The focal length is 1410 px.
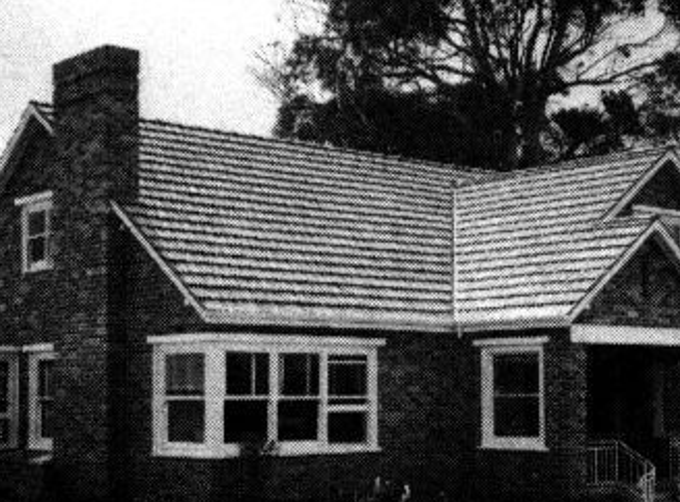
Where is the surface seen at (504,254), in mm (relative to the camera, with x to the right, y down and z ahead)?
(3091, 60, 26362)

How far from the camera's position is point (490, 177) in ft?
102

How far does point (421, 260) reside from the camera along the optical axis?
2657cm

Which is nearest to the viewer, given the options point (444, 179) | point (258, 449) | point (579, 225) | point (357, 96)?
point (258, 449)

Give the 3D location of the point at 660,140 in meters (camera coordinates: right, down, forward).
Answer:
(10.04, -3.47, 43.67)

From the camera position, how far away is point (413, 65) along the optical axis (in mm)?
42862

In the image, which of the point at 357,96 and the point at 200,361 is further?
the point at 357,96

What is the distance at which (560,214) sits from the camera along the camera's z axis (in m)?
26.6

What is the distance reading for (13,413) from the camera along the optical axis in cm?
2669

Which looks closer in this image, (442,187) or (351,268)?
(351,268)

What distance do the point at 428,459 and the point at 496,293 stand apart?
126 inches

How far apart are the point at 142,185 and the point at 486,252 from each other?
22.2 feet

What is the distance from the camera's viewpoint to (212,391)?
2162 cm

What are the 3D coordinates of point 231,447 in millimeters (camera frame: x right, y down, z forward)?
(-1636, 2954, 21590)

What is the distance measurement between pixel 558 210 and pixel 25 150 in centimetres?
1025

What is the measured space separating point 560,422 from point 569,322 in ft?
5.32

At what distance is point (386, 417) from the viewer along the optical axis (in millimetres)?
23778

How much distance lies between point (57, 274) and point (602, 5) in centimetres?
2337

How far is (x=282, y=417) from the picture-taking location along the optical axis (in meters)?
22.6

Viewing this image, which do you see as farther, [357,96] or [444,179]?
[357,96]

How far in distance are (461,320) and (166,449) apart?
573cm

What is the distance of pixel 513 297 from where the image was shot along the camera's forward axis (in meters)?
24.7

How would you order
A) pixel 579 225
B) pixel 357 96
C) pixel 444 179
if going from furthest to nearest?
pixel 357 96 → pixel 444 179 → pixel 579 225
